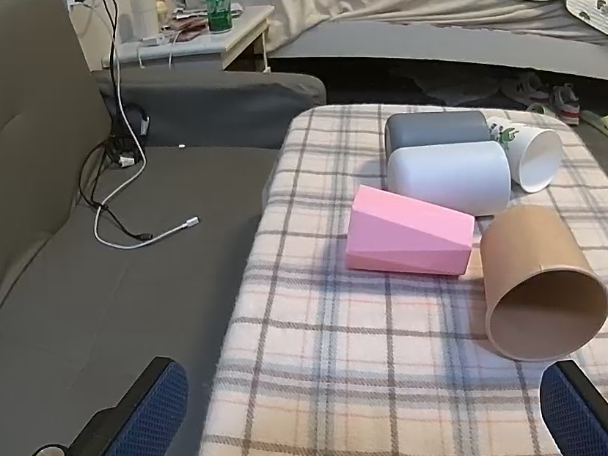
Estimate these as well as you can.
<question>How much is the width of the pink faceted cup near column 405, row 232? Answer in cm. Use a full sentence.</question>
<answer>Measured across, the pink faceted cup near column 405, row 232 comes to 5.9 cm.</answer>
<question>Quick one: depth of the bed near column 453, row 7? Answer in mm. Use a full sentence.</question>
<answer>Looking through the camera, the bed near column 453, row 7 is about 1431 mm away.</answer>
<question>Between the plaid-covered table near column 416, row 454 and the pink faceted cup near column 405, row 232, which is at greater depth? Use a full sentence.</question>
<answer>Seen from the camera, of the plaid-covered table near column 416, row 454 and the pink faceted cup near column 405, row 232 the further one is the pink faceted cup.</answer>
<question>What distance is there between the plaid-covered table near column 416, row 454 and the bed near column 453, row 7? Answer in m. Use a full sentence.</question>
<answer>A straight line from the plaid-covered table near column 416, row 454 to the bed near column 453, row 7 would be 1.539 m long.</answer>
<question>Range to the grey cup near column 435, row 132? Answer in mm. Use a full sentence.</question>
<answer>Relative to the camera, the grey cup near column 435, row 132 sits at a depth of 438 mm.</answer>
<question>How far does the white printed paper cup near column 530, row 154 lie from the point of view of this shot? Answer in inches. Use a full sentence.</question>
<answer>In camera coordinates, the white printed paper cup near column 530, row 154 has a depth of 17.5 in.</answer>
